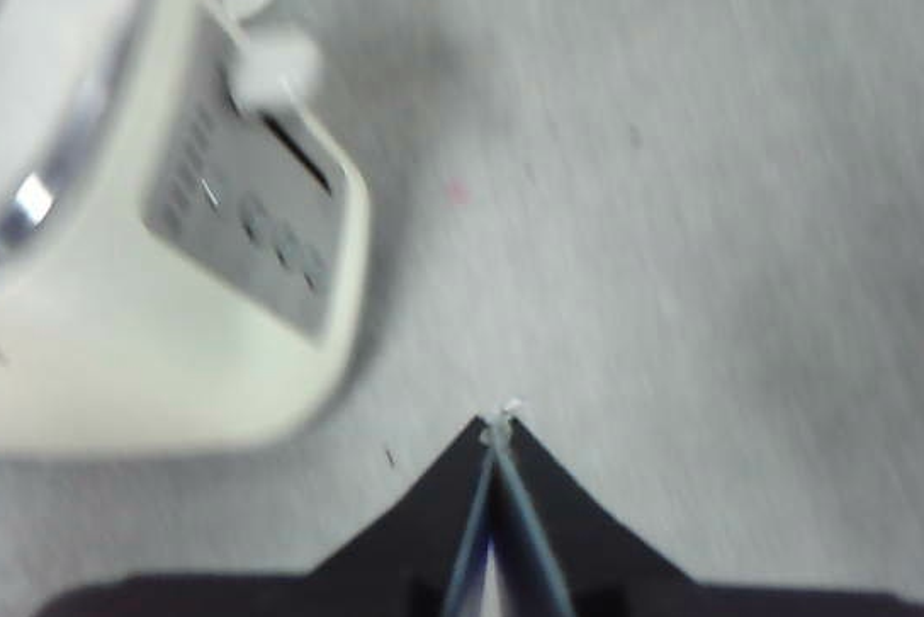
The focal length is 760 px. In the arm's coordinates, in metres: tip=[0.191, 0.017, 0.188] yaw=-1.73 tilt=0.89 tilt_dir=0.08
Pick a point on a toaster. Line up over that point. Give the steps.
Toaster: pixel (140, 218)
Going straight down, the gripper lands at: (639, 570)
Error right in the picture ≈ -0.117 m
Error up in the picture ≈ 0.078 m
Picture right, in the arm's axes = (cos(yaw), sin(yaw)) = (cos(-1.73), sin(-1.73)) = (-0.159, -0.987)
Picture up, in the arm's axes = (-sin(yaw), cos(yaw)) = (0.987, -0.159)
Move = error right × picture right + error up × picture up = -0.117 × (-0.159, -0.987) + 0.078 × (0.987, -0.159) = (0.096, 0.103) m
Goal = tip + move = (0.191, 0.017) + (0.096, 0.103) = (0.287, 0.120) m
Distance to move = √(0.096² + 0.103²) = 0.141 m
Lined up already (within 0.02 m)? 0.141 ≥ 0.02, so no
